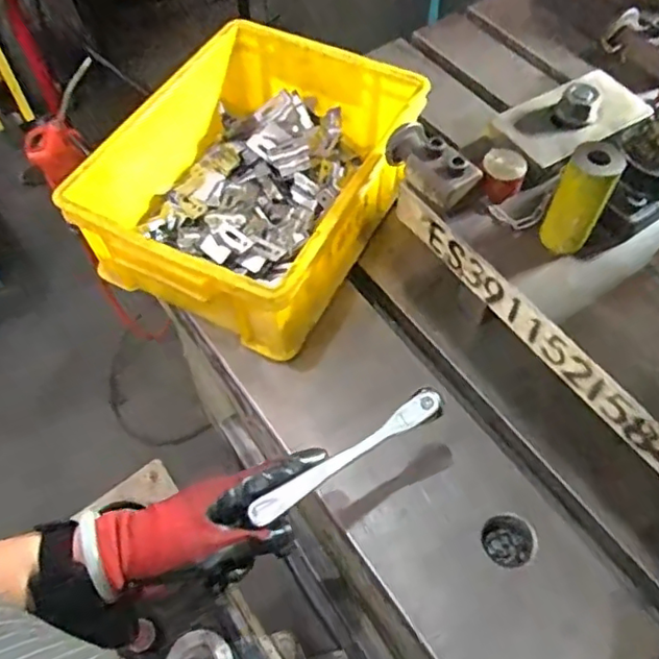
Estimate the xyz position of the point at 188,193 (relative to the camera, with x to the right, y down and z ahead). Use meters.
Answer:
(-0.165, -0.159, 0.731)

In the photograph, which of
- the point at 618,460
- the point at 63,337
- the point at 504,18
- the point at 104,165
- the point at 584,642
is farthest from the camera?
the point at 63,337

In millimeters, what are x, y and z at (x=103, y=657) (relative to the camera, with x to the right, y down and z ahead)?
(-121, 176, 337)

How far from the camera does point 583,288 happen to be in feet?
1.764

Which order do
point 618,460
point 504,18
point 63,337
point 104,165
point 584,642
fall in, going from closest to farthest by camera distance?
point 584,642 < point 618,460 < point 104,165 < point 504,18 < point 63,337

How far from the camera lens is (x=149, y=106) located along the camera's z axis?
0.666 metres

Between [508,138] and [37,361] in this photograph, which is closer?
[508,138]

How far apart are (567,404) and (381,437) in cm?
22.7

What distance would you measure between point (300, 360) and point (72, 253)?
134.7 cm

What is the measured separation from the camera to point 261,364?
637 millimetres

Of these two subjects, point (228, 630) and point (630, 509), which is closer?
point (630, 509)

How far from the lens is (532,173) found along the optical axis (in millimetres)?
586

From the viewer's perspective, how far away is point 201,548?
433 mm

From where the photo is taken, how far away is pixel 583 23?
36.48 inches

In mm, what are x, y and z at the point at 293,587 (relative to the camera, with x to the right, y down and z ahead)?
(-76, 544, 1319)

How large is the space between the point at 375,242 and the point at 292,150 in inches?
5.77

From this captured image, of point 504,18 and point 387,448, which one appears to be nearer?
point 387,448

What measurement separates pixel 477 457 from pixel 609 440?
0.123m

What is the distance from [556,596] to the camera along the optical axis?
0.541 meters

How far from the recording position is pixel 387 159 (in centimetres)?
61.1

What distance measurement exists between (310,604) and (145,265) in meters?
0.958

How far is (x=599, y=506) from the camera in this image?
0.568 m

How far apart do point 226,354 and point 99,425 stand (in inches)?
51.57
